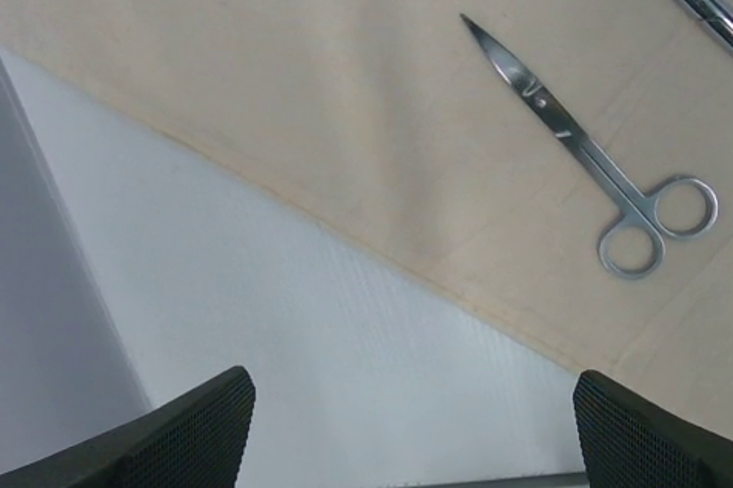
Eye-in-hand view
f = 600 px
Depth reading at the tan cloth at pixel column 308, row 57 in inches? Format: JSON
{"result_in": 10}

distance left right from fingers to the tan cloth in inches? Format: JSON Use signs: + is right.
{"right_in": -2}

